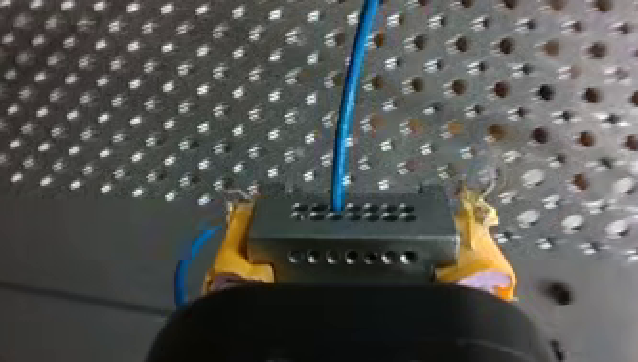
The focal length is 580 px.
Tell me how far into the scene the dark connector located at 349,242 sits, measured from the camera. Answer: 4.6 inches
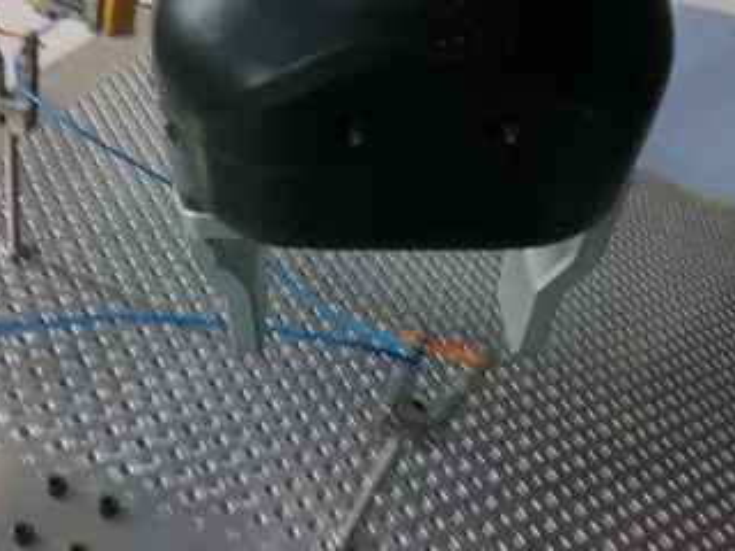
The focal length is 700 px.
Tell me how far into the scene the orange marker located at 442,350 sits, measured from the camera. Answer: 21.0 inches
